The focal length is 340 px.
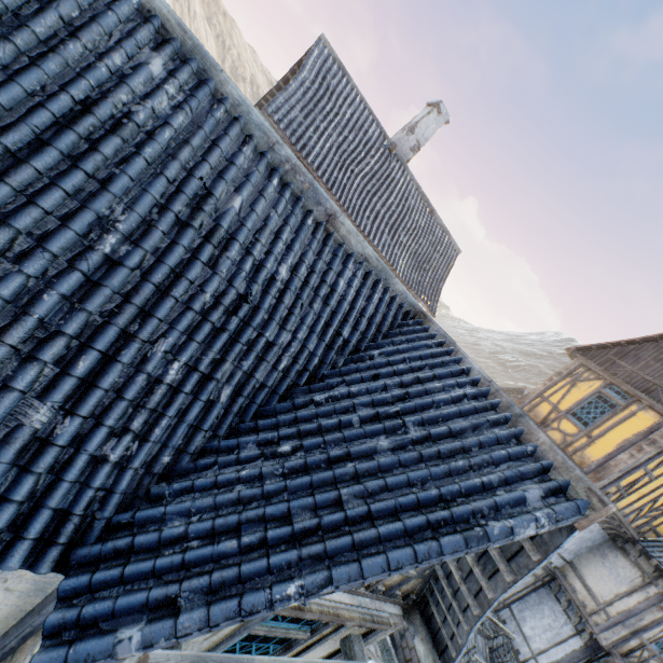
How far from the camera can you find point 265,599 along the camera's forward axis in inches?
86.2

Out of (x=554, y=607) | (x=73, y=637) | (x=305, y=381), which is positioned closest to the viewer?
(x=73, y=637)

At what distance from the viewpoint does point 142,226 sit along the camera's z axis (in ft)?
9.26

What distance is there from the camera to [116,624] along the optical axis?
2.09 meters

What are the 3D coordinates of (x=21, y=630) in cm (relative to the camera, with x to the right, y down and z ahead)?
(-286, 275, 313)

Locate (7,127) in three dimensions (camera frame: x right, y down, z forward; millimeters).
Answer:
(-2186, -1372, 2315)

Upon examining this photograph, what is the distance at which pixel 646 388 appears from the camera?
11135 mm

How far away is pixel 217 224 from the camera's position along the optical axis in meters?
3.17

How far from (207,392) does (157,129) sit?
2268mm

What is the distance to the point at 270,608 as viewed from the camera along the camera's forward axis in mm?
2184

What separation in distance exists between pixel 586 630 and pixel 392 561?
48.2ft

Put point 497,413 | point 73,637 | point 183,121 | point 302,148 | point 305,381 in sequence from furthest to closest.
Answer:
point 302,148 → point 305,381 → point 497,413 → point 183,121 → point 73,637

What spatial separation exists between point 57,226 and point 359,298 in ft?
9.86

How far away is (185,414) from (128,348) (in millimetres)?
747

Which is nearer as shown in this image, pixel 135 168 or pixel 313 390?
pixel 135 168

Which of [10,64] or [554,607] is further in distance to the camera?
[554,607]

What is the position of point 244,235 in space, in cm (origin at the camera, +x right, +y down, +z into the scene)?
(-85, -93, 334)

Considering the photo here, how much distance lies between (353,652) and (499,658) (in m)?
13.0

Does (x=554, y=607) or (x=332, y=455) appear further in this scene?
(x=554, y=607)

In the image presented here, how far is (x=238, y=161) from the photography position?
10.8ft

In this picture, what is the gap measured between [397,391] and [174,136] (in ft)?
10.5

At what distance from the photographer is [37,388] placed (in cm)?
238

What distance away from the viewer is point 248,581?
7.57 ft
